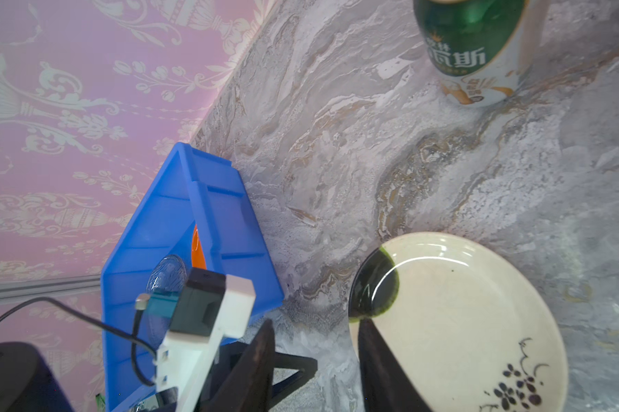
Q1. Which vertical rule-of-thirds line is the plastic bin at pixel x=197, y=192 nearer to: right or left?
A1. Left

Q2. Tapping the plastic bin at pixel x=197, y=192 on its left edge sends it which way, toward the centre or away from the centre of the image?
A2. Toward the centre

